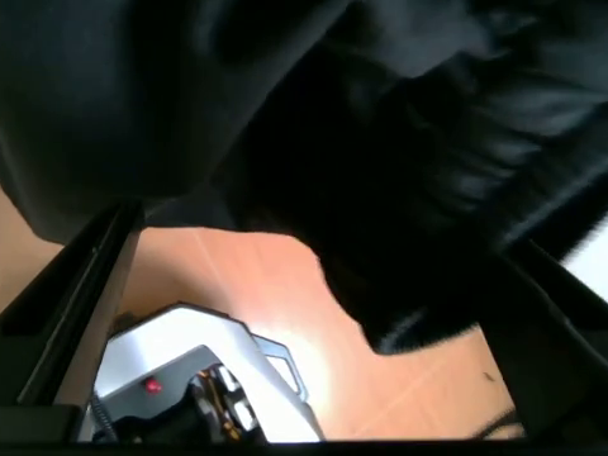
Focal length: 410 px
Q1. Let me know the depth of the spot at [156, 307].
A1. ~1.071 meters.

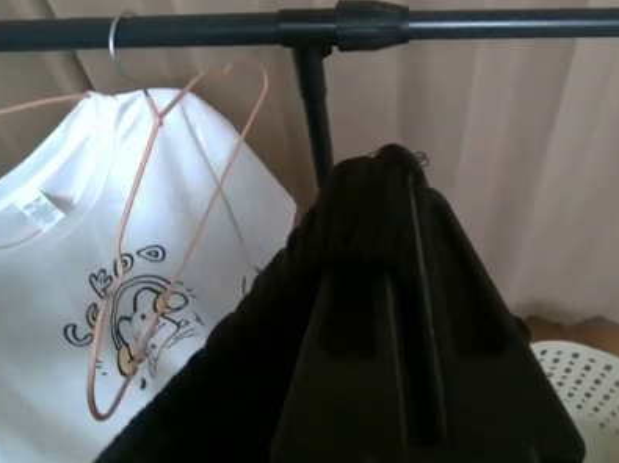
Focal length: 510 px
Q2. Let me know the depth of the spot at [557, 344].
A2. ~1.103 meters.

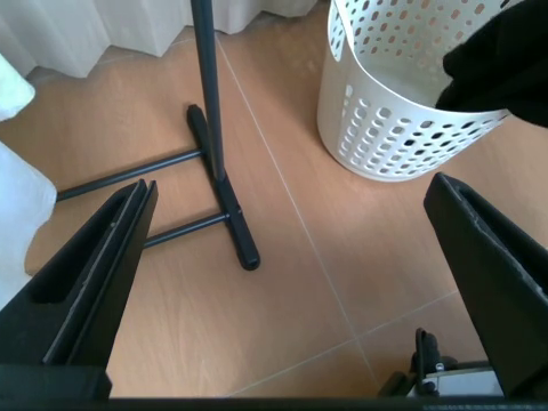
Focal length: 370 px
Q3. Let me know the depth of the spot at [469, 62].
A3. ~0.610 meters.

